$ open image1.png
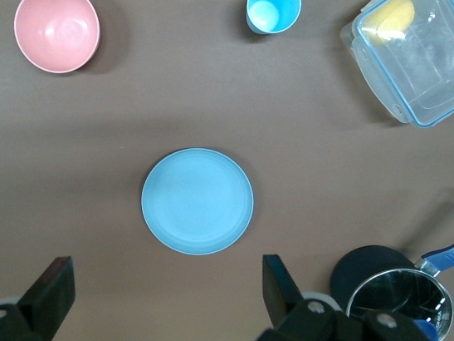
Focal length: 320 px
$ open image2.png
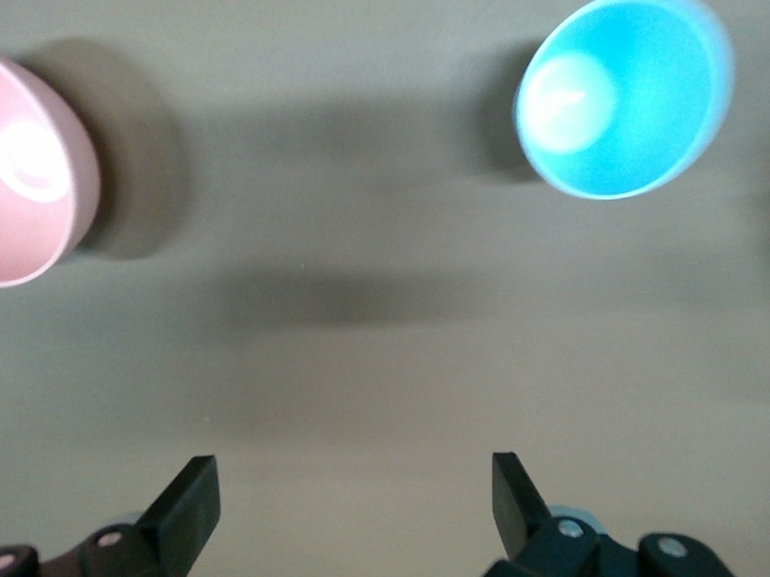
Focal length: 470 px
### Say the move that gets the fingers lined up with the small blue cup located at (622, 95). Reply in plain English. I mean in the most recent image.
Shift it 13.4 centimetres right and 15.2 centimetres up.

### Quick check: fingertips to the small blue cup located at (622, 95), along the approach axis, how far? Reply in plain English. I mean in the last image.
Roughly 9.4 centimetres.

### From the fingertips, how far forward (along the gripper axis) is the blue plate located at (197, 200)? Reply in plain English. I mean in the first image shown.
Roughly 42.5 centimetres ahead of the tips.

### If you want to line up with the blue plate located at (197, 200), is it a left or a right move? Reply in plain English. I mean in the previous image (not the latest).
Should be right.

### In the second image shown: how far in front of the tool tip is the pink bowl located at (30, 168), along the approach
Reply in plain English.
15.4 centimetres along the approach axis.

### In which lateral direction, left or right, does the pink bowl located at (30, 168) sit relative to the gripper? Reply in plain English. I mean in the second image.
Left, that's it.

